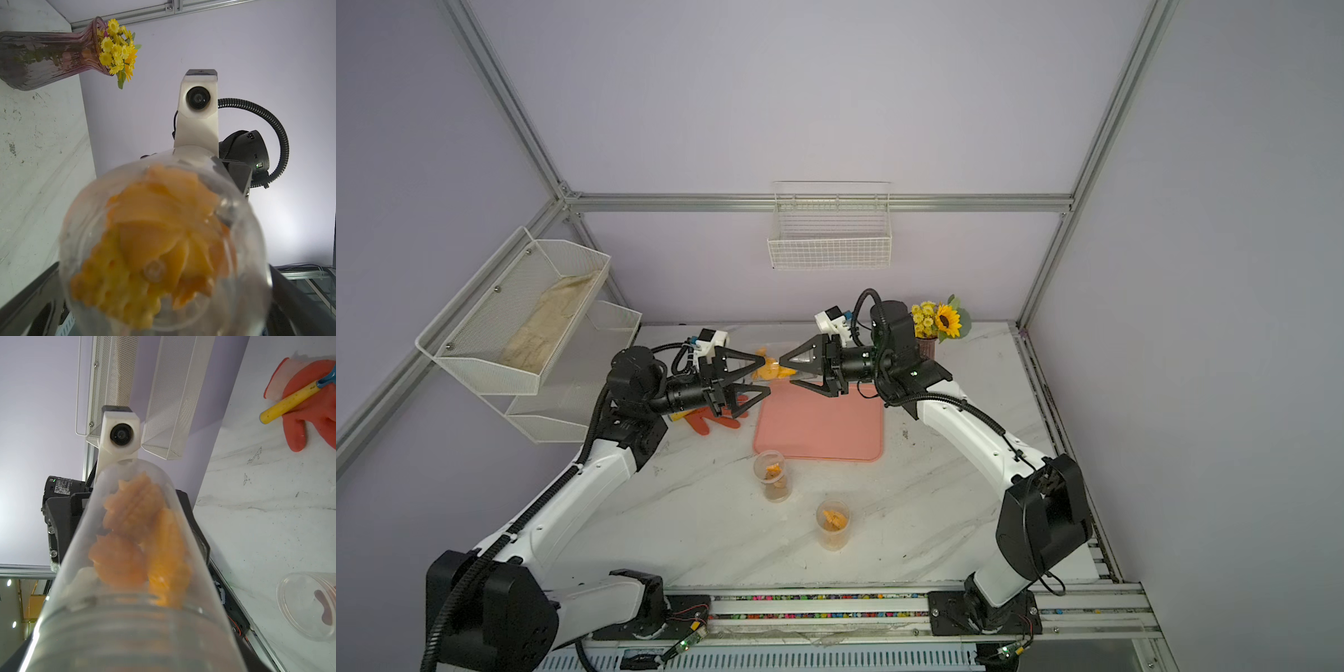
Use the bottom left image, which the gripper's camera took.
<question>How far away does the spot at (x=10, y=571) sit from the point where this was shot? Reply in plain English.</question>
<answer>Somewhere near 64.9 centimeters.</answer>
<question>Would you say the spot at (x=253, y=491) or the spot at (x=122, y=377) is farther from the camera? Reply in plain English.</question>
<answer>That's the spot at (x=253, y=491).</answer>
<question>Checking: how far is the spot at (x=122, y=377) from the spot at (x=250, y=377)? Reply in plain English.</question>
<answer>It comes to 33.5 centimeters.</answer>
<question>What distance separates the spot at (x=210, y=480) from the spot at (x=253, y=491)? Reply in plain English.</question>
<answer>It's about 18.1 centimeters.</answer>
<question>What is the depth value of the spot at (x=268, y=464)? Reply in plain English.</question>
<answer>About 45.8 centimeters.</answer>
<question>Give the depth of the spot at (x=263, y=535) relative to the camera. Reply in plain English.</question>
<answer>Estimated at 45.6 centimeters.</answer>
<question>Distance of the spot at (x=250, y=377) from the lens? Reply in plain English.</question>
<answer>Approximately 53.0 centimeters.</answer>
